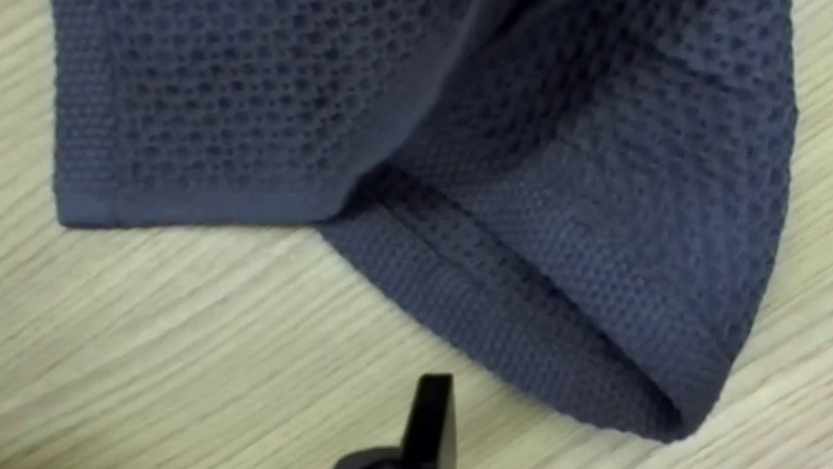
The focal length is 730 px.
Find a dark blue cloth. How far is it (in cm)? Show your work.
Pixel: (514, 120)
Opposite edges: (57, 201), (786, 201)
Size in pixels = 786 - 57 = 729 px
Actual size ≈ 18.1 cm
Depth = focal length × actual size / size in pixels = 730 × 18.1 / 729 = 18.1 cm
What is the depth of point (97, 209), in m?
0.191
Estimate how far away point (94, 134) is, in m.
0.188
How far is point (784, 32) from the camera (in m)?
0.154
